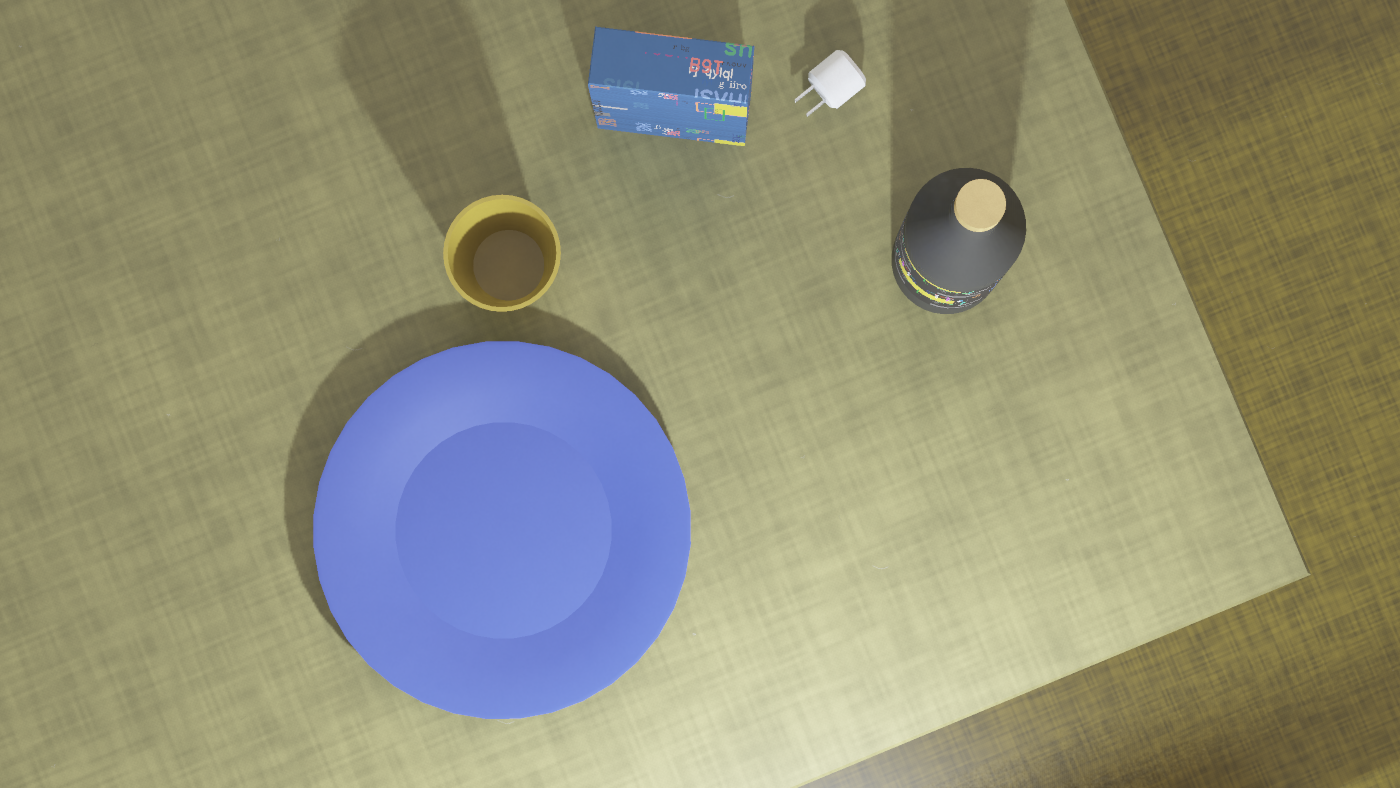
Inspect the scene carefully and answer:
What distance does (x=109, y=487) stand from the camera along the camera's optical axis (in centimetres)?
230.7

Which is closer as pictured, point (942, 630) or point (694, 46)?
point (694, 46)

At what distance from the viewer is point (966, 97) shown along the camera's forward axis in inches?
91.51

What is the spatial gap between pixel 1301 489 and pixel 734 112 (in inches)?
39.21

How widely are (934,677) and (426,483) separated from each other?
1.223ft

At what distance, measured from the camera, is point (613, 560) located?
90.44 inches

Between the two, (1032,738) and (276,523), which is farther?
(1032,738)

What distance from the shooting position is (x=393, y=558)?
2.298 metres

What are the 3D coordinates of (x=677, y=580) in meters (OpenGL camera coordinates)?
(-0.015, -0.127, -2.281)

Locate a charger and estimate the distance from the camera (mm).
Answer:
(835, 80), 2298 mm

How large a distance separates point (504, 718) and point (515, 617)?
0.071 meters

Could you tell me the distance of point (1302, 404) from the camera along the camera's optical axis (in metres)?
2.993

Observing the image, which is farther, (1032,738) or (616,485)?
(1032,738)

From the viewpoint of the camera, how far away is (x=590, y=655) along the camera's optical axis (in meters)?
2.284

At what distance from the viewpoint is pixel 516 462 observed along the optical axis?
2303 millimetres

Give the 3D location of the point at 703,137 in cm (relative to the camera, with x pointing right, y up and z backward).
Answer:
(0.2, 17.6, -230.5)

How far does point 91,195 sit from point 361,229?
0.189 metres

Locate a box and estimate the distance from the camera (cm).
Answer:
(671, 85), 213.6 cm

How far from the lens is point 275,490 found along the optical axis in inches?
90.82
